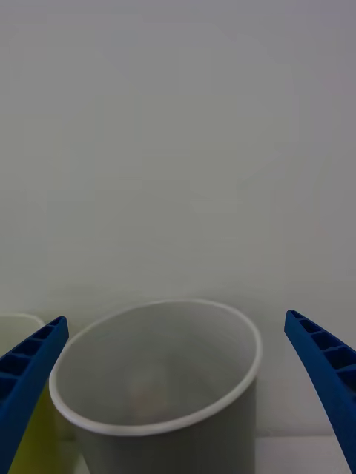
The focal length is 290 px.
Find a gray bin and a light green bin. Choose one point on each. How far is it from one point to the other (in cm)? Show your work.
Gray bin: at (110, 349), depth ≈ 35.1 cm
Light green bin: at (33, 438), depth ≈ 32.1 cm
Offset in the image plane ≈ 11.9 cm
Depth offset = 35.1 − 32.1 = 3.0 cm
Total distance = √(offset in the image plane² + depth offset²) = √(11.9² + 3.0²) = 12.3 cm
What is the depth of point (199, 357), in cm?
37.2
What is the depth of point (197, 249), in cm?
36.5
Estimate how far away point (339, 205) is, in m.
0.337
